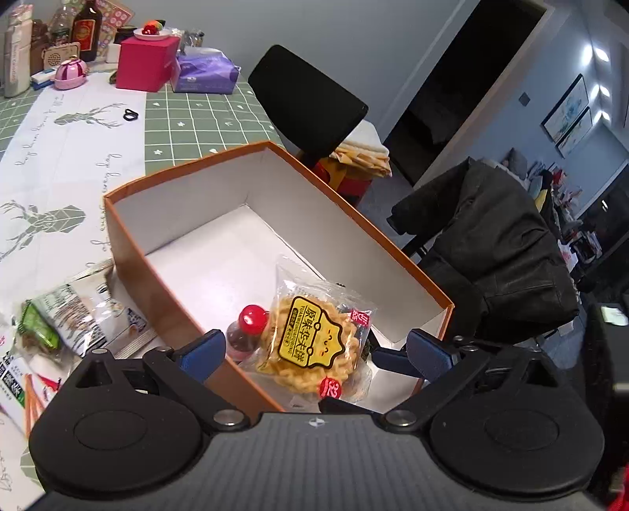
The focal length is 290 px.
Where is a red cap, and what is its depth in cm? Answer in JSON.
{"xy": [251, 326], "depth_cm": 20.8}
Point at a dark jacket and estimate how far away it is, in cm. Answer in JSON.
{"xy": [495, 251], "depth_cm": 57.2}
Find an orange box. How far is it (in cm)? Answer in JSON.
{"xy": [130, 243], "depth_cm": 18.5}
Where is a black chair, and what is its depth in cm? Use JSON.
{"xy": [311, 98], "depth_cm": 63.6}
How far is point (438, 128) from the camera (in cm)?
268.7
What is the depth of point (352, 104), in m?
0.576
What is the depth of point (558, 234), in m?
2.629
